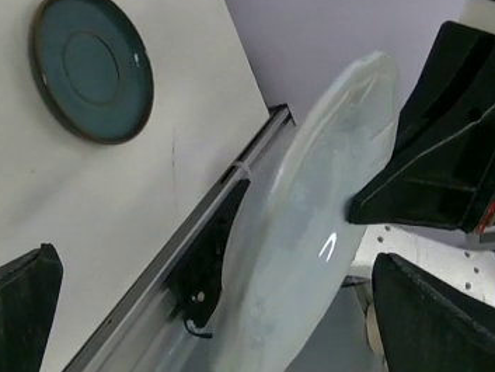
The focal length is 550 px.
Laterally, the dark teal plate seen at (90, 62) lies away from the gripper tips by 0.13 m left.
The forward distance from the fingertips along the gripper's axis to the dark teal plate seen at (90, 62) is 0.32 m.
